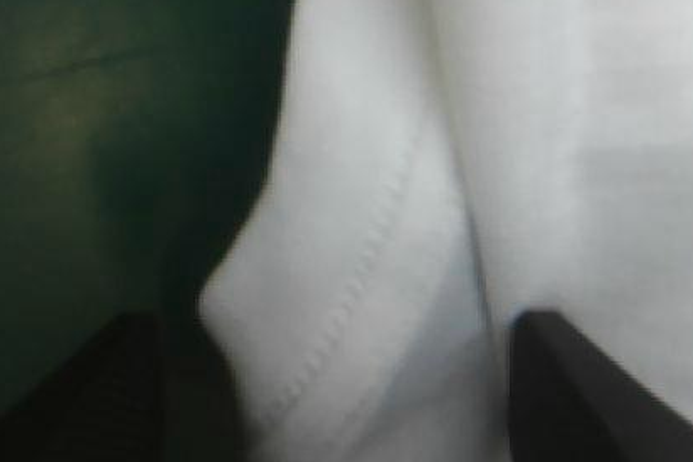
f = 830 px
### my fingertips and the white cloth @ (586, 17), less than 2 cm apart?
no

